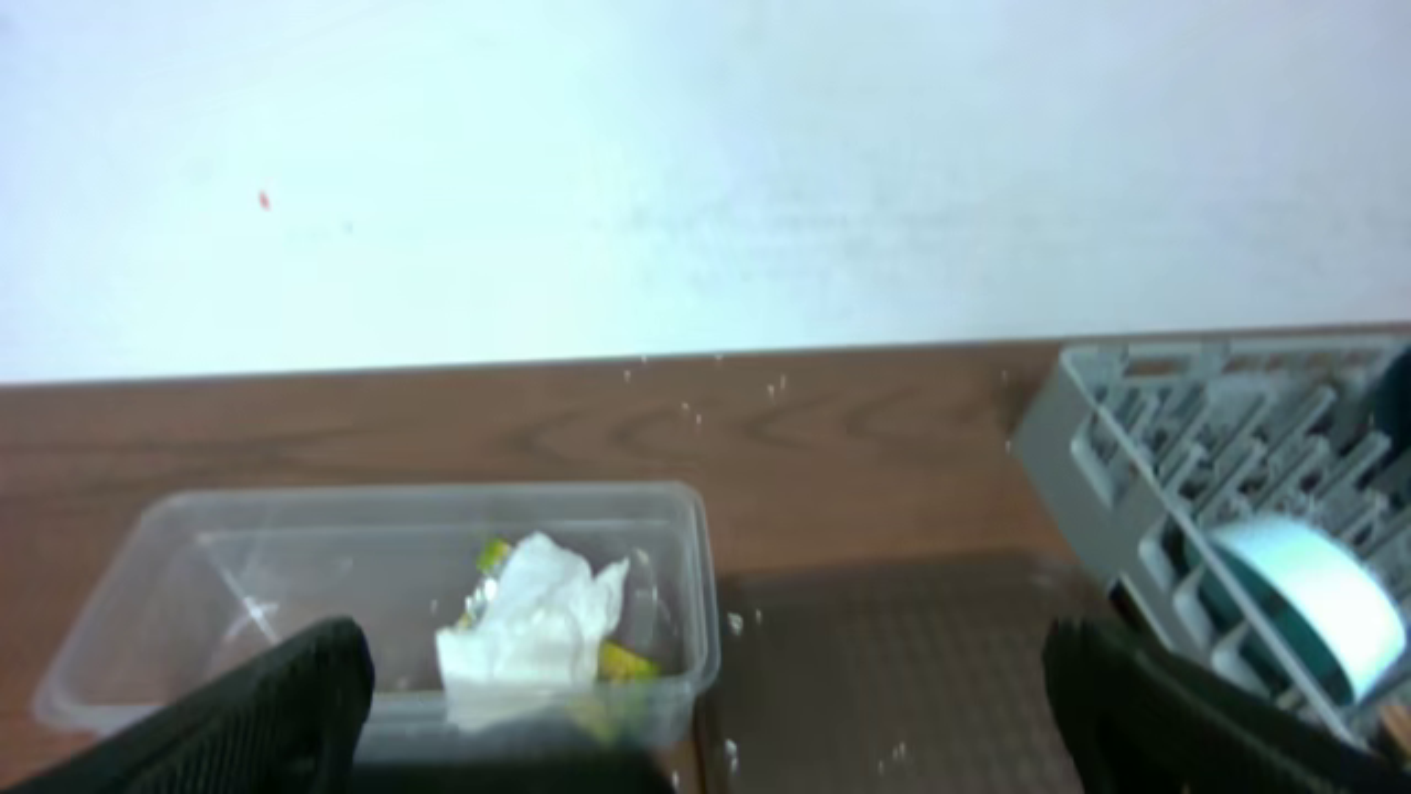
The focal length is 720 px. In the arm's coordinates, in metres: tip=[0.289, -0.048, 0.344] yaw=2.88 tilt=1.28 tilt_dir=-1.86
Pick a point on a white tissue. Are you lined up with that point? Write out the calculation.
White tissue: pixel (525, 649)
Spot straight below the gripper: below the image
Gap right in the image: about -0.076 m
Gap up in the image: about 0.157 m
Image right, in the arm's axes = (cos(yaw), sin(yaw)) = (cos(2.88), sin(2.88)) = (-0.966, 0.259)
Image up, in the arm's axes = (-sin(yaw), cos(yaw)) = (-0.259, -0.966)
Move = gap right * image right + gap up * image up = -0.076 * (-0.966, 0.259) + 0.157 * (-0.259, -0.966) = (0.033, -0.171) m
New position = tip + move = (0.289, -0.048) + (0.033, -0.171) = (0.322, -0.219) m
Length of the move = sqrt(0.033^2 + (-0.171)^2) = 0.174 m
Lined up (within 0.02 m)? 0.174 >= 0.02, so no
